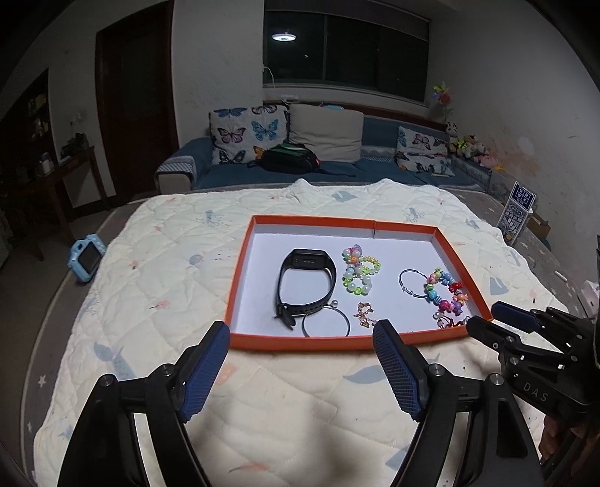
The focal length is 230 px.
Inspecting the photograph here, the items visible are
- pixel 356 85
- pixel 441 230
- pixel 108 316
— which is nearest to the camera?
pixel 108 316

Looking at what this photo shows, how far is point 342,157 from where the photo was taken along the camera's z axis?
5.561ft

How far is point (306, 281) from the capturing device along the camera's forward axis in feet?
0.897

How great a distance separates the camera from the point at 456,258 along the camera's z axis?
285 millimetres

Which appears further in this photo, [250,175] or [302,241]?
[250,175]

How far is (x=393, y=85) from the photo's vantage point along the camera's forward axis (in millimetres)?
2087

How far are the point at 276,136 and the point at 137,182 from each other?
152.9 centimetres

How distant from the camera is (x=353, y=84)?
208.3 cm

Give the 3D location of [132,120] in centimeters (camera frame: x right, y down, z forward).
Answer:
(-158.0, -132.3, 143.0)

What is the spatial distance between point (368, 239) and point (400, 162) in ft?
6.065

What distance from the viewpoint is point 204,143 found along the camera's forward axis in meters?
1.468

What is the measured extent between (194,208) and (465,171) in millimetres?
2298

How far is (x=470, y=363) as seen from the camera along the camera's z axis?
0.187 meters

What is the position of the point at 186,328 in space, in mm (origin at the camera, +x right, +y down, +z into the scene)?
(-121, 72, 216)

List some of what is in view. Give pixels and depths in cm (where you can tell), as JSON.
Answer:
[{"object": "cream quilt", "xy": [188, 270], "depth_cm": 28.3}, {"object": "small gold chain", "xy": [363, 313]}, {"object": "candy bead bracelet", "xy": [446, 296]}, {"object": "green bead bracelet", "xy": [360, 272]}, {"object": "black watch band", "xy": [306, 287]}, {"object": "orange-rimmed tray", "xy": [311, 219], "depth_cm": 33.1}]

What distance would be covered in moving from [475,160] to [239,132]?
2131 millimetres

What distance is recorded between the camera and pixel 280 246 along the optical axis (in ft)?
1.045

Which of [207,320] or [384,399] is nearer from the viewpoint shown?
[384,399]
